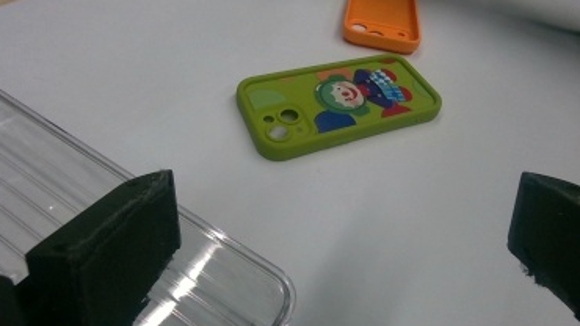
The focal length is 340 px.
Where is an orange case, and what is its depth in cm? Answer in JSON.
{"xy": [381, 22], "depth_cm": 35.4}
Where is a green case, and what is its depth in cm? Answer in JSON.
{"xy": [314, 108], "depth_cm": 24.5}
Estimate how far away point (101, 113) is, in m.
0.235
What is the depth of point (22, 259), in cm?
16.8
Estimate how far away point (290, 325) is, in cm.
16.4
